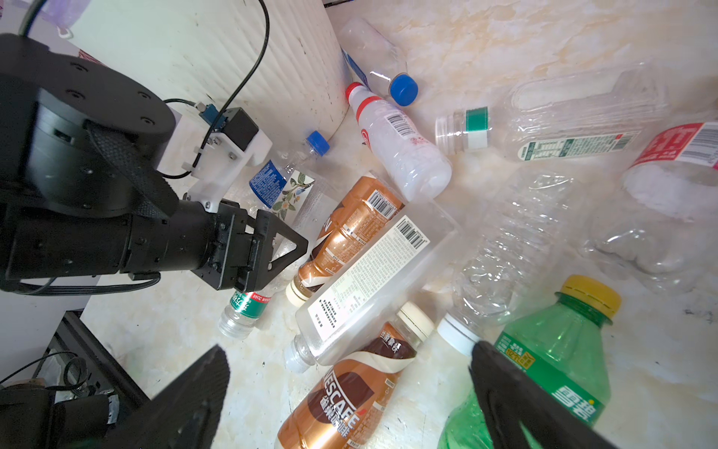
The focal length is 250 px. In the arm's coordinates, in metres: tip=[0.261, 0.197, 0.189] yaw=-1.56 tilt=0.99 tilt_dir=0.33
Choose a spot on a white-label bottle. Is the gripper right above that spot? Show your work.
White-label bottle: at (369, 279)
Spot straight below the gripper: (426, 348)
Error right in the picture: about -0.032 m
Error up in the picture: about 0.052 m
Picture right, in the arm's axes = (cos(yaw), sin(yaw)) = (cos(-1.56), sin(-1.56)) = (0.011, -1.000)
Picture up, in the arm's axes = (-sin(yaw), cos(yaw)) = (1.000, 0.011)
Move = error right * picture right + error up * picture up = -0.032 * (0.011, -1.000) + 0.052 * (1.000, 0.011) = (0.052, 0.033) m
New position = tip + move = (0.261, 0.197) + (0.052, 0.033) = (0.313, 0.230) m
Length of the move = sqrt(0.052^2 + 0.033^2) = 0.062 m
Lined up (within 0.02 m)? 0.062 >= 0.02, so no
